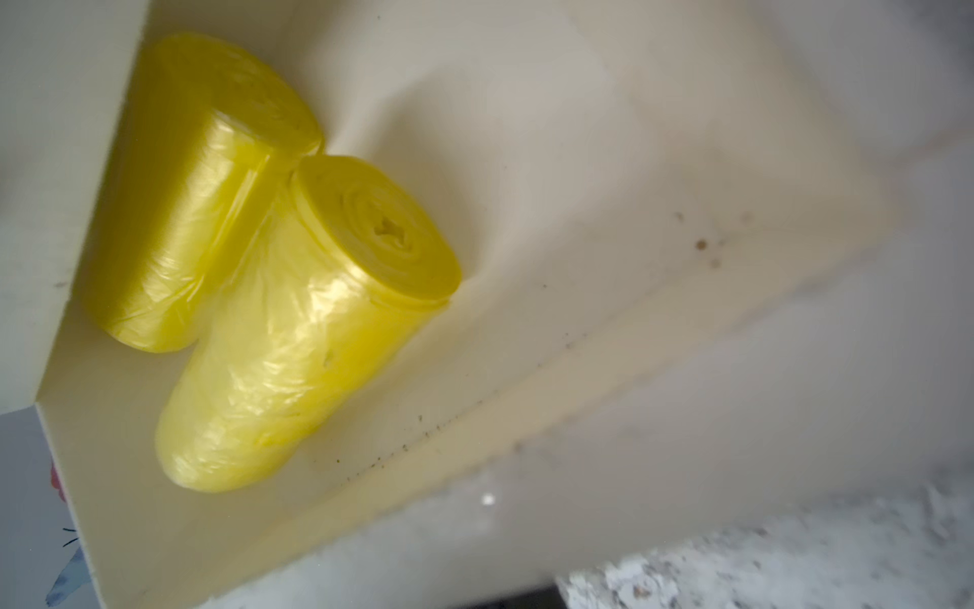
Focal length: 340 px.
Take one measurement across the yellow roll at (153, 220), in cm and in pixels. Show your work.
Real span ≈ 12.1 cm
Edges: (92, 315), (257, 60)
Span in pixels = sqrt((257 - 92)^2 + (315 - 60)^2) = 304 px
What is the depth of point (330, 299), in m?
0.090
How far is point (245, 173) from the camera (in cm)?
11.1
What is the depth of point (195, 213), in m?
0.116
